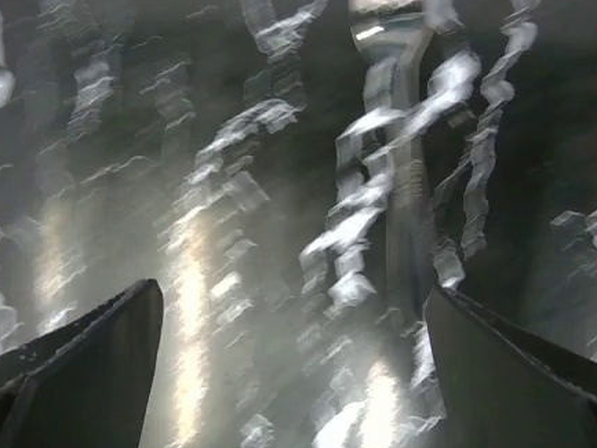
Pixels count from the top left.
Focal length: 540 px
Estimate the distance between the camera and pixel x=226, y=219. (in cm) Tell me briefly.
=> 23.8 cm from the camera.
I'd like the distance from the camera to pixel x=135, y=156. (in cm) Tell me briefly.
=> Roughly 24.1 cm.
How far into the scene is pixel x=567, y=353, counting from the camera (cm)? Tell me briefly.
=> Maybe 9.6 cm.
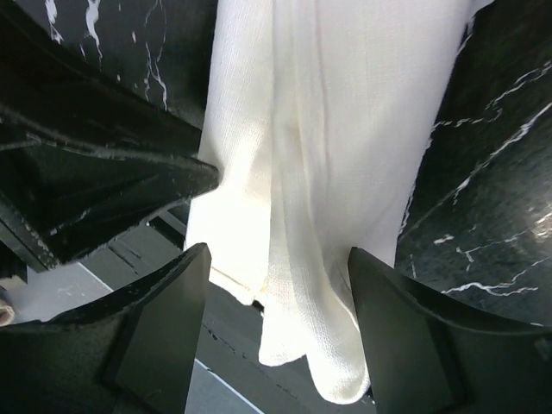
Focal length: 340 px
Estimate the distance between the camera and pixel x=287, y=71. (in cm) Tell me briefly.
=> 12.9 cm from the camera.
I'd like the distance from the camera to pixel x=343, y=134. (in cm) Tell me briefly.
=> Roughly 12.8 cm.
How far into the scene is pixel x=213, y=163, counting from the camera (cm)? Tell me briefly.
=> Maybe 17.1 cm.
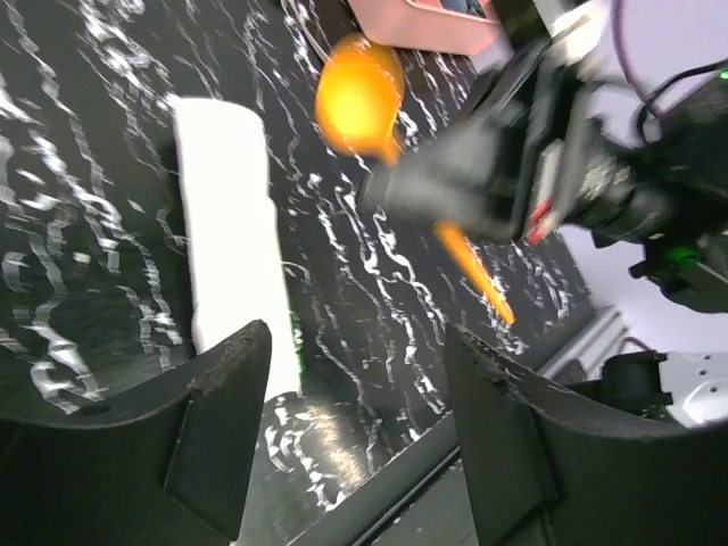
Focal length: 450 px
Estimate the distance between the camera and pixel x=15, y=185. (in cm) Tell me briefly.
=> 30.7 cm from the camera.
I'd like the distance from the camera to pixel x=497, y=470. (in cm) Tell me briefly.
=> Roughly 9.5 cm.
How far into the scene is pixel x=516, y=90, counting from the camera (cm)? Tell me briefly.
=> Maybe 21.5 cm.
